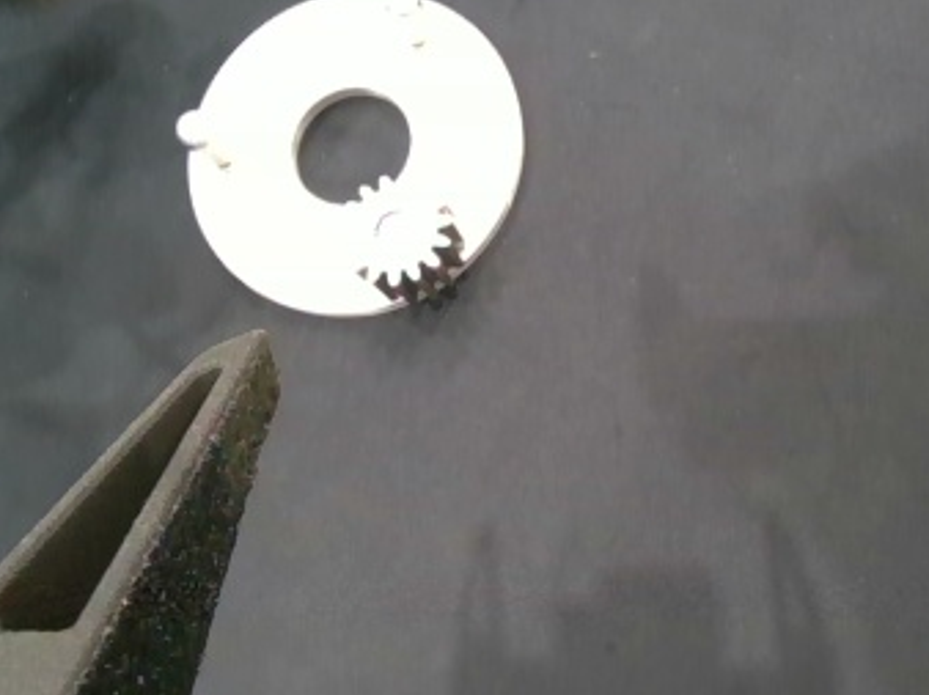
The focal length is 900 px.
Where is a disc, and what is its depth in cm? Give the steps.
Position in the image: (471, 138)
Endpoints: (234, 276), (479, 31)
Span in pixels = sqrt((479 - 234)^2 + (276 - 31)^2) = 346 px
Actual span ≈ 13.8 cm
Distance from the camera = focal length * actual span / span in pixels = 900 * 13.8 / 346 = 35.9 cm
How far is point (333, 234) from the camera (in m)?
0.351
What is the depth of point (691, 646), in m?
0.315
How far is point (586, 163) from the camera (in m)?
0.350
